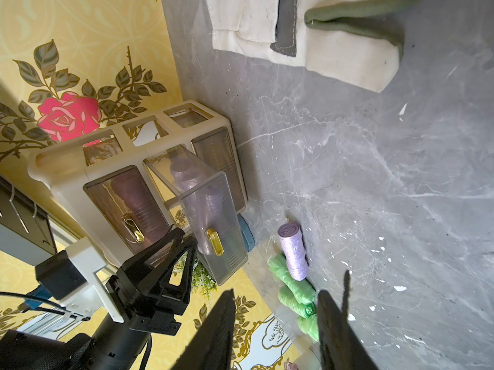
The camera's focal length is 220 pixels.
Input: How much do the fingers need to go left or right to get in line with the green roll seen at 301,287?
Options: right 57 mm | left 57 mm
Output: right 57 mm
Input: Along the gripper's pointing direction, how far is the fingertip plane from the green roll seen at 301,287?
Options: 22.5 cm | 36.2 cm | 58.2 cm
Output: 22.5 cm
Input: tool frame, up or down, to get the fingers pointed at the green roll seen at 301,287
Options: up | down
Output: down
